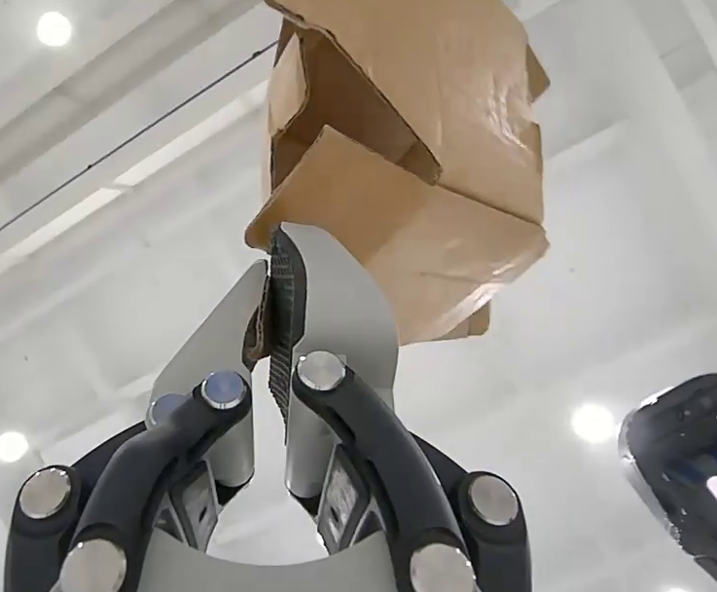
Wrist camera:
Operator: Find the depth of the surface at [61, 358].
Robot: 503 cm.
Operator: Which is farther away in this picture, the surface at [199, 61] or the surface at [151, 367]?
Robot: The surface at [151, 367].
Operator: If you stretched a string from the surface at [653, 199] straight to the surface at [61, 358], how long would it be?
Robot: 631 cm.
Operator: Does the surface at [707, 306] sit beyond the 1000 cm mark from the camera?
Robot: No.
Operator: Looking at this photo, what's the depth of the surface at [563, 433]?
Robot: 479 cm.
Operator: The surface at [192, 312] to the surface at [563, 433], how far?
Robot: 390 cm.
